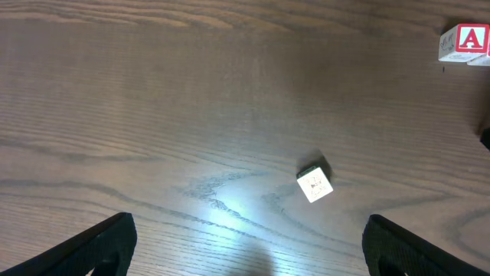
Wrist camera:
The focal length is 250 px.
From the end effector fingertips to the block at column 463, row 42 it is 31 centimeters.
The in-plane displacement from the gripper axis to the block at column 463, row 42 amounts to 23 centimeters to the right and 5 centimeters up.
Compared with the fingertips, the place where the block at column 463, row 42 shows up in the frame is higher.
